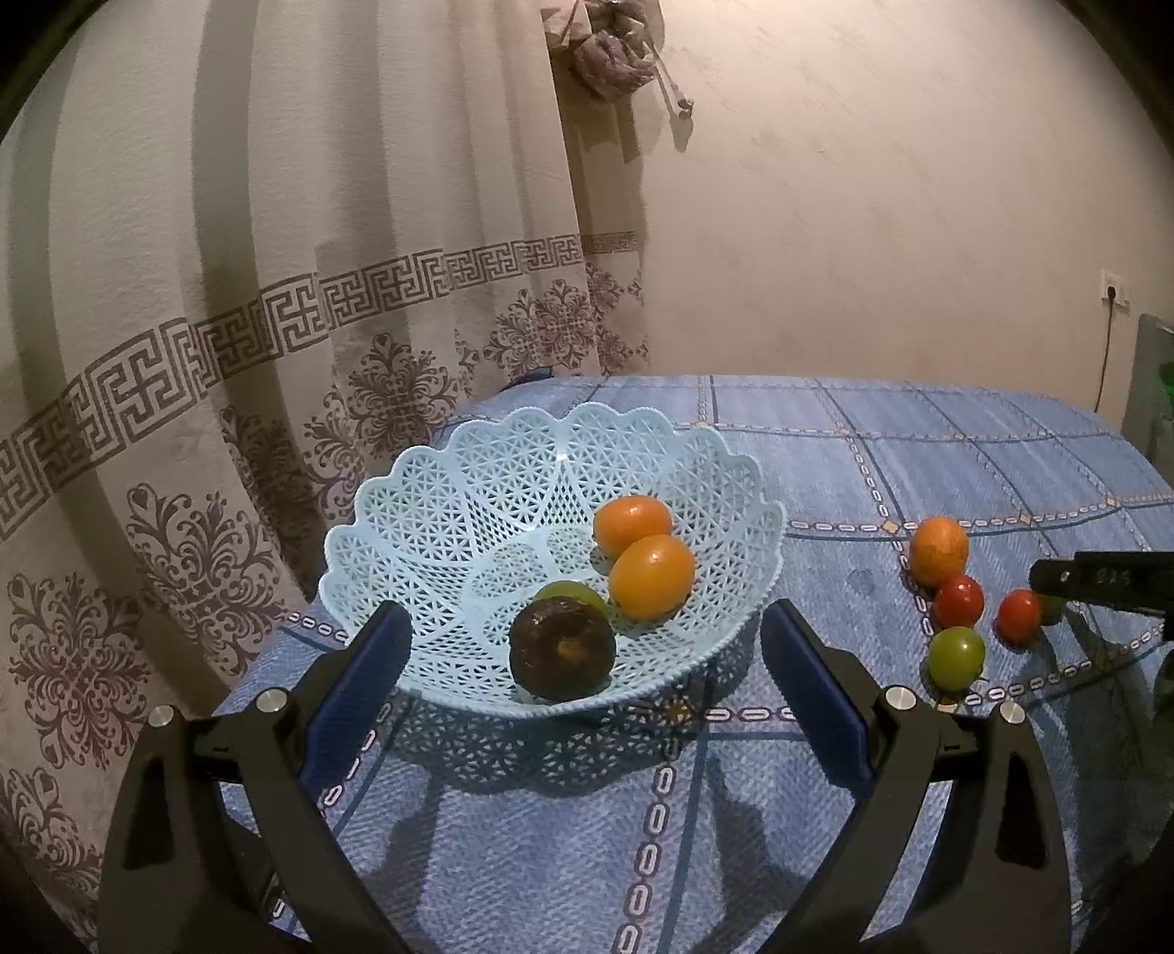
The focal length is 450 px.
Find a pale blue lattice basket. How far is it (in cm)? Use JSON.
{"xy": [478, 521], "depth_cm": 27.5}
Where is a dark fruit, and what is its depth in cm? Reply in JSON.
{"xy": [560, 641], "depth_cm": 15.1}
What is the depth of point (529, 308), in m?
0.591
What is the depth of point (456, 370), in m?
0.447
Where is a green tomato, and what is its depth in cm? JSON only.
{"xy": [947, 657], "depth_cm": 13.4}
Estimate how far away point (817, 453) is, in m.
0.316
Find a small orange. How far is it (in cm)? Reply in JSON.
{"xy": [650, 581], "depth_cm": 19.5}
